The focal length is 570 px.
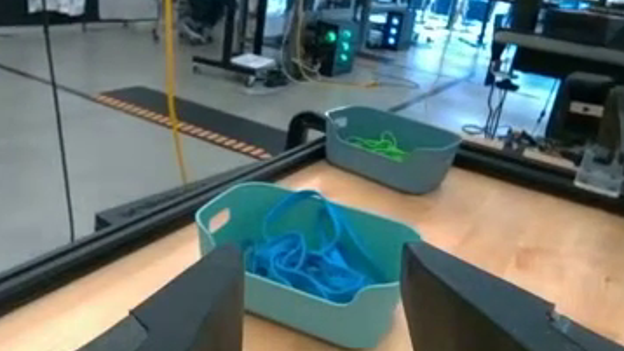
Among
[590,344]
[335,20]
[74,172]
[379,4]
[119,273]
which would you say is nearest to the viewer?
[590,344]

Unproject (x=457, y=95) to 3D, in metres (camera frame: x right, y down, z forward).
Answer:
(1.215, -0.673, 4.853)

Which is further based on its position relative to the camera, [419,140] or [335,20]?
[335,20]

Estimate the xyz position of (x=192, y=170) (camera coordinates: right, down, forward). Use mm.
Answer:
(-613, -26, 2859)

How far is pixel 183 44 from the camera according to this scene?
217.46 inches

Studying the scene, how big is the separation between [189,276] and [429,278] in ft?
0.127

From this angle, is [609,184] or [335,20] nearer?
[609,184]

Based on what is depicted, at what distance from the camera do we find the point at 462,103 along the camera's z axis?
452.7 centimetres

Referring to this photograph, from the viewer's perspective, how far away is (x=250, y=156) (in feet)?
10.356

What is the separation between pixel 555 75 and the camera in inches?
42.51

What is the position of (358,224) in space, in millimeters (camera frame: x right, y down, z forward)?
(35, 38, 448)

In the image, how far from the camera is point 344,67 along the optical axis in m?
5.272

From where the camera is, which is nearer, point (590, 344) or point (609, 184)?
point (590, 344)

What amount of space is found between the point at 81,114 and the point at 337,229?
3.355 metres

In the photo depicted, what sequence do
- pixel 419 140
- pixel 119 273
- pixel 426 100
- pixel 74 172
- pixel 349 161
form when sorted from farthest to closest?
1. pixel 426 100
2. pixel 74 172
3. pixel 419 140
4. pixel 349 161
5. pixel 119 273

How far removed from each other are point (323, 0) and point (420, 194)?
16.101 feet

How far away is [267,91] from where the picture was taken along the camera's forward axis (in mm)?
4507

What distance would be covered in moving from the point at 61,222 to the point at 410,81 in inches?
146.13

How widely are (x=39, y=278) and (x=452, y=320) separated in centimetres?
36.1

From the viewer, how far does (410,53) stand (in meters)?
5.580

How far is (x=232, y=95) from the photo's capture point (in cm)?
426.0

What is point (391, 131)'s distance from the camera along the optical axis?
0.749 metres

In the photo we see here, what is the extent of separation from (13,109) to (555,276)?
11.523ft
